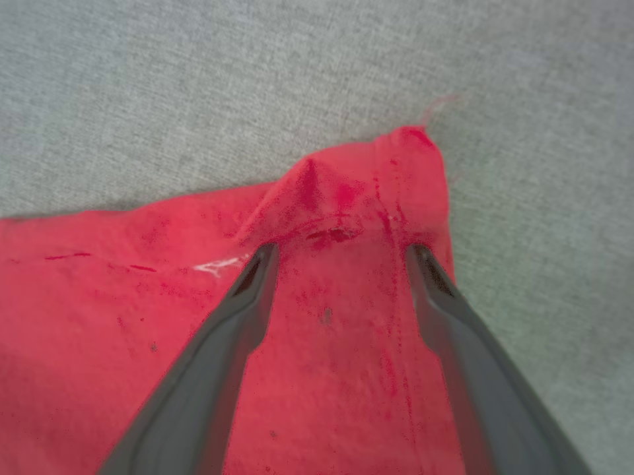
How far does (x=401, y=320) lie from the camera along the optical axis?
11.1 centimetres

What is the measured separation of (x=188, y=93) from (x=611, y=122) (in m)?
0.140

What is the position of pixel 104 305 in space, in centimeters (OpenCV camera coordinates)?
(-8.3, 2.7, 13.0)

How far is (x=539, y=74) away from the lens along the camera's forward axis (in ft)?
0.312

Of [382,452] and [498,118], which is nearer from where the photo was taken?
[498,118]

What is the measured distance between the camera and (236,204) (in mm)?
108

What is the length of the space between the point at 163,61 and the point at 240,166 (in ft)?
0.142

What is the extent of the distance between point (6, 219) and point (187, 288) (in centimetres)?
8.1

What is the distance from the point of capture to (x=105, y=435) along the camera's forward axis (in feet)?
0.465

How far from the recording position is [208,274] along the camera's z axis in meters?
0.116

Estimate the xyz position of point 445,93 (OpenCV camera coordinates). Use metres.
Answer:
(0.041, -0.046, 0.099)

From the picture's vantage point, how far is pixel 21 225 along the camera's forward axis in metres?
0.128

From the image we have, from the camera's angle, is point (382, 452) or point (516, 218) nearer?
point (516, 218)

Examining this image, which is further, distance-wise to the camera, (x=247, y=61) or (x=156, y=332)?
(x=156, y=332)

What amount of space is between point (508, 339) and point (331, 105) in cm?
10.4

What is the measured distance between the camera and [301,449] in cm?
13.1

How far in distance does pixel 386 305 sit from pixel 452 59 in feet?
0.273

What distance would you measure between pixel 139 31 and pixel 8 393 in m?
0.165

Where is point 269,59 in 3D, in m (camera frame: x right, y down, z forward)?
(-0.015, -0.058, 0.104)

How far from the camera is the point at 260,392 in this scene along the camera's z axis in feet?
0.418

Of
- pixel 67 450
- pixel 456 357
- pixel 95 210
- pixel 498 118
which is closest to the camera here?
pixel 456 357

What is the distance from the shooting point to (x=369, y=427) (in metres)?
0.123

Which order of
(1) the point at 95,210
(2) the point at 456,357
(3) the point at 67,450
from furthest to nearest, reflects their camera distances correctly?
(3) the point at 67,450 → (1) the point at 95,210 → (2) the point at 456,357
